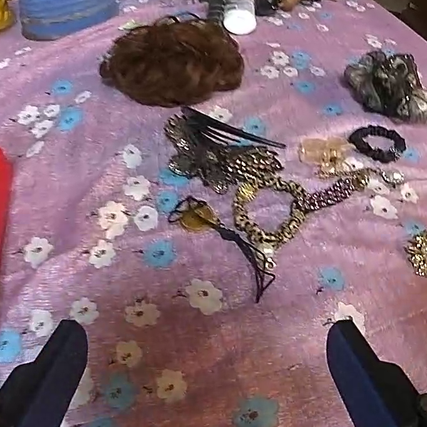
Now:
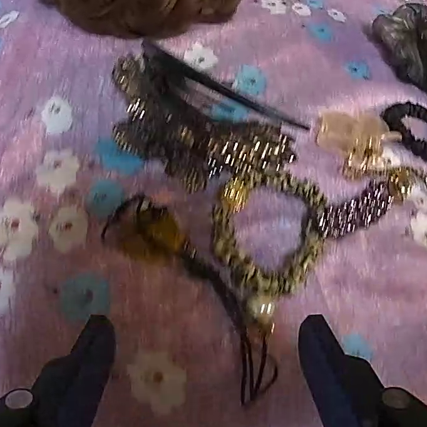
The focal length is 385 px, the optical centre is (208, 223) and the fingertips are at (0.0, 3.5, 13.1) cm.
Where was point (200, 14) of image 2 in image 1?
[216, 85]
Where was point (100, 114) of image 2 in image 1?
[159, 154]
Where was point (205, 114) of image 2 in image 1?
[223, 146]
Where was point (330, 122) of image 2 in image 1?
[307, 145]
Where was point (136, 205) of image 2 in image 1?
[187, 202]
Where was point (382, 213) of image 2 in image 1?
[346, 197]
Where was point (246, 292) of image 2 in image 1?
[256, 244]
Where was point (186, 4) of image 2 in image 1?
[206, 80]
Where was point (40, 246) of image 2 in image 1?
[129, 228]
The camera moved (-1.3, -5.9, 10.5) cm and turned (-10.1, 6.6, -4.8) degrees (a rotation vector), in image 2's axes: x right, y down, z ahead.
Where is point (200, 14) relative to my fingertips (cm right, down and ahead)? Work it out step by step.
Same point in image 1: (216, 85)
Lens distortion: too large to triangulate
Depth ~ 22.8 cm
Right of the camera ~ -0.5 cm
Down from the camera ~ -13.8 cm
From the fingertips = (right, down, depth) - fingertips = (-0.5, -13.8, 22.8) - (0.0, 3.5, 13.1) = (-0.5, -17.3, 9.7) cm
Is that point where the fingertips would close? no
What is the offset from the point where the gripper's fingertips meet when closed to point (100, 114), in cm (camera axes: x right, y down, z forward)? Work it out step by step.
Same point in image 1: (159, 154)
Lens distortion: too large to triangulate
Depth ~ 19.2 cm
Right of the camera ~ -5.7 cm
Down from the camera ~ -5.7 cm
From the fingertips = (right, down, depth) - fingertips = (-5.7, -5.7, 19.2) - (0.0, 3.5, 13.1) = (-5.7, -9.2, 6.1) cm
Is that point where the fingertips would close? no
